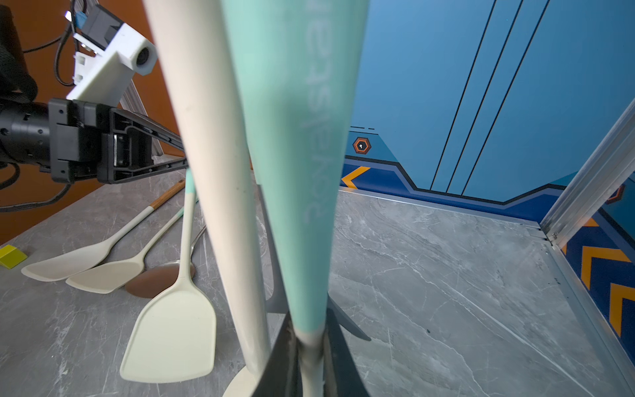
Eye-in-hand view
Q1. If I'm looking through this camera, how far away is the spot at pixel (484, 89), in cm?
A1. about 43.7cm

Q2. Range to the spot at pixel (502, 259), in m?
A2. about 0.438m

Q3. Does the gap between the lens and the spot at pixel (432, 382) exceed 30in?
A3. no

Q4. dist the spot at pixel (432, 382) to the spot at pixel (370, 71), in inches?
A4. about 20.4in

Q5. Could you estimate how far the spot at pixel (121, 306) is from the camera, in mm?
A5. about 384mm

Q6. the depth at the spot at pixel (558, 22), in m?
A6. about 0.359m

